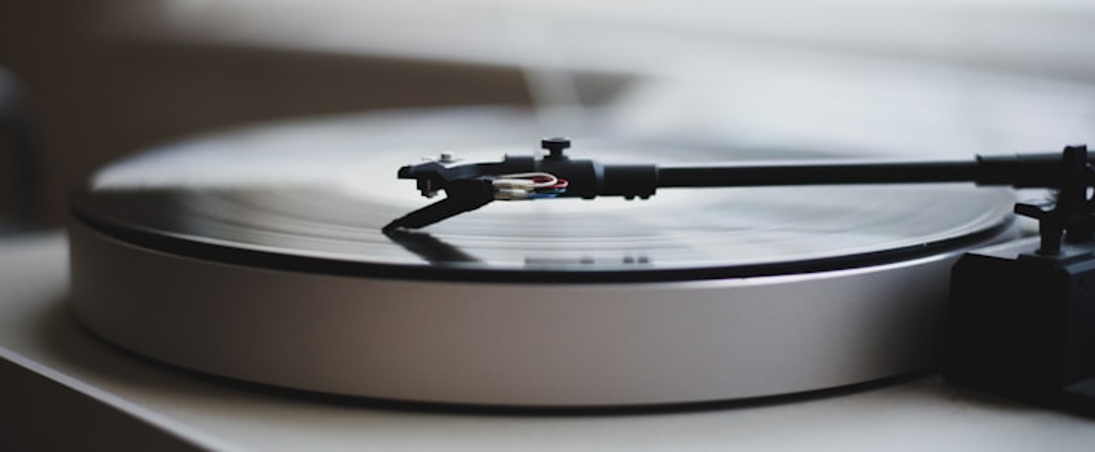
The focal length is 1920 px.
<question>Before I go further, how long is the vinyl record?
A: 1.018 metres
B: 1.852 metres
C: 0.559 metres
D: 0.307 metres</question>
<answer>D</answer>
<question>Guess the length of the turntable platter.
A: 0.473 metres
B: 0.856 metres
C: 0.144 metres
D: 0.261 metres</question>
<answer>D</answer>
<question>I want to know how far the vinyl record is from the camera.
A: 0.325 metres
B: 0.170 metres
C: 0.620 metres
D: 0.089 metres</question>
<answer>C</answer>
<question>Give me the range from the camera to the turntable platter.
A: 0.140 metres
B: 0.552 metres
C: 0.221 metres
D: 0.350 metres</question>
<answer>B</answer>
